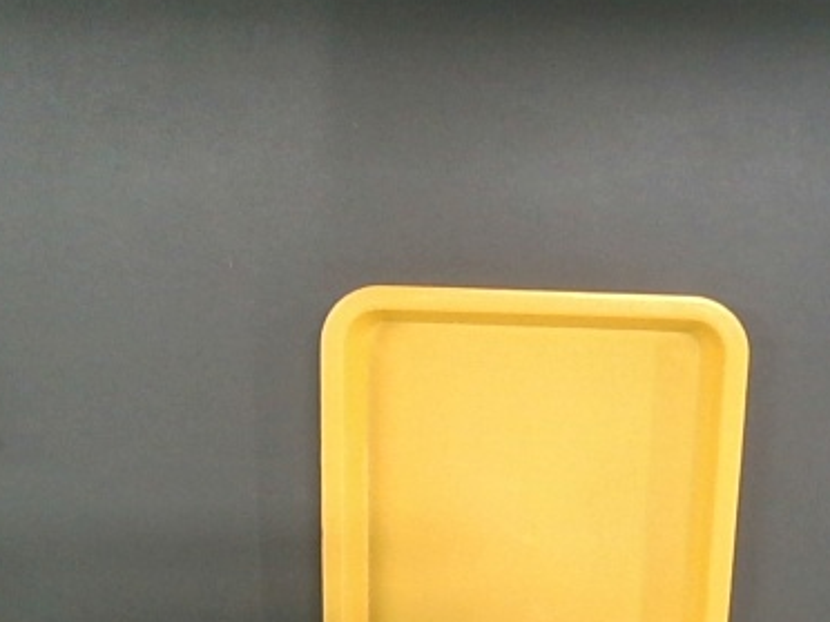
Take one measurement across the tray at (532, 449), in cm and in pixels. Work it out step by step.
Real size: about 26.3 cm
Opposite edges: (325, 532), (733, 544)
Size in pixels = sqrt((733 - 325)^2 + (544 - 532)^2) = 408 px
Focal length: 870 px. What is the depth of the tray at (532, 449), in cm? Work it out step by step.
Depth = focal length * real size / size in pixels = 870 * 26.3 / 408 = 56.1 cm
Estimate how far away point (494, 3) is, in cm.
52.4
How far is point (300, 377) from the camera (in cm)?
56.6
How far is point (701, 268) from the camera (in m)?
0.549
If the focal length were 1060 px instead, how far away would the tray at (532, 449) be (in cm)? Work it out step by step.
Depth = focal length * real size / size in pixels = 1060 * 26.3 / 408 = 68.3 cm
